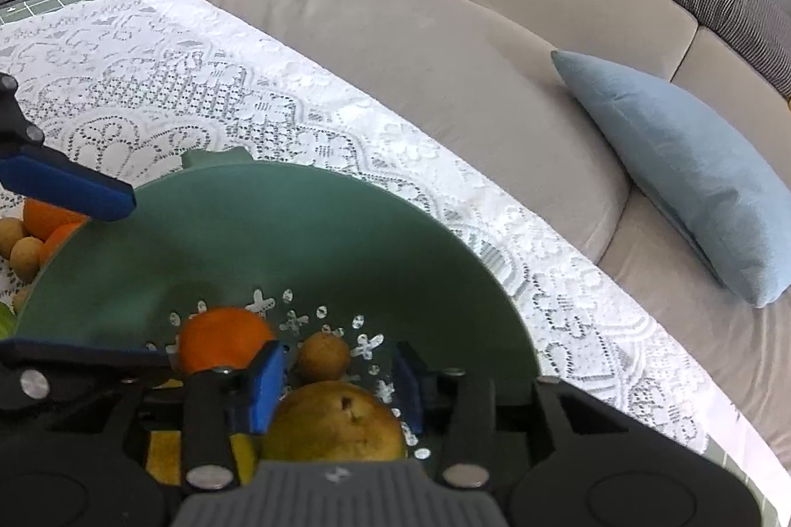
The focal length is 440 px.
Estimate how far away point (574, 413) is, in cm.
7.4
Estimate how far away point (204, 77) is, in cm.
39.8
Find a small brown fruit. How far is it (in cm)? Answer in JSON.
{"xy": [324, 359], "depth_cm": 20.6}
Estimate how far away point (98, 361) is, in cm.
10.0
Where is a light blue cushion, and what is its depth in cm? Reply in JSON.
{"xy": [693, 164], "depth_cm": 38.1}
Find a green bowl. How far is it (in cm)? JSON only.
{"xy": [227, 227], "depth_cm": 21.0}
